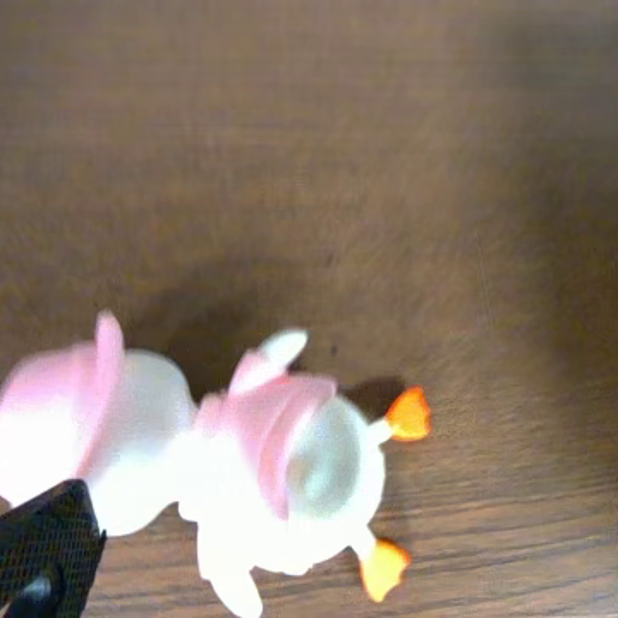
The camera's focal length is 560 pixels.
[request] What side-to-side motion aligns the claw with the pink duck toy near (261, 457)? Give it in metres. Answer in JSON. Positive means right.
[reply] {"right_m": -0.027}
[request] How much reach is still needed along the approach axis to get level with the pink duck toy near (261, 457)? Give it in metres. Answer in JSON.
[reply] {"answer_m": 0.041}
